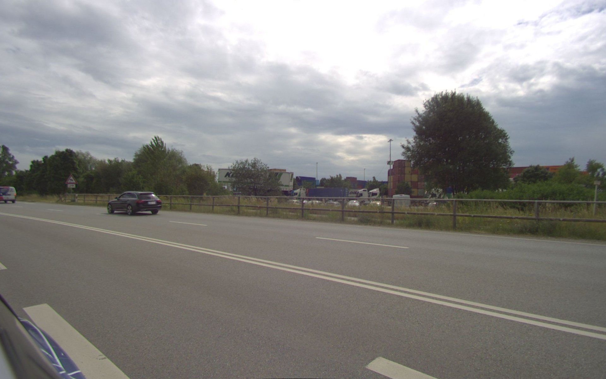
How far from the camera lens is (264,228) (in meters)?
12.9

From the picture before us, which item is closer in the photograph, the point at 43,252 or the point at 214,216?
the point at 43,252

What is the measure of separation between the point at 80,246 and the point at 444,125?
106ft

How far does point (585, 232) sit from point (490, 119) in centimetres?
2858

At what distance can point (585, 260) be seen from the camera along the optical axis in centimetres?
656

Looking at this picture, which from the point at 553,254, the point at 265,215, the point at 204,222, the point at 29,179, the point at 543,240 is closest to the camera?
the point at 553,254

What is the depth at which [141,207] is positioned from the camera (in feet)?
62.1

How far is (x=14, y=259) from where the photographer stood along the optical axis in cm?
697

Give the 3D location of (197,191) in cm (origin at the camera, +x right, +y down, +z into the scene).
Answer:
(-1134, 35, 3541)

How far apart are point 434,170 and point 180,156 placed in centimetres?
4987

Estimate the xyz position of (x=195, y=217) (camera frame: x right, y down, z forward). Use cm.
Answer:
(-595, 164, 1830)

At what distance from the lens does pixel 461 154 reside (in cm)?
3175

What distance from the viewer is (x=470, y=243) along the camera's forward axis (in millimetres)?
8712

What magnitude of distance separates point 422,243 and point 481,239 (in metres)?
2.04

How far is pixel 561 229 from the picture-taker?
1018cm

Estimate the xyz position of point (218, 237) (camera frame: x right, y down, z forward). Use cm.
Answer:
(-261, 157, 1035)

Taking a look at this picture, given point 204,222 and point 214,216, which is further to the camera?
point 214,216

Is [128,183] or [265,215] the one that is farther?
[128,183]

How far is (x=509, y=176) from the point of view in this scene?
31.7m

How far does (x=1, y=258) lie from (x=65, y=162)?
56542mm

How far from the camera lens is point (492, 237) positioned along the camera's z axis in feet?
31.6

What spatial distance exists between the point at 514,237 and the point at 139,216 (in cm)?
1871

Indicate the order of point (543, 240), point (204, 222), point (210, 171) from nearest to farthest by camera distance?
1. point (543, 240)
2. point (204, 222)
3. point (210, 171)
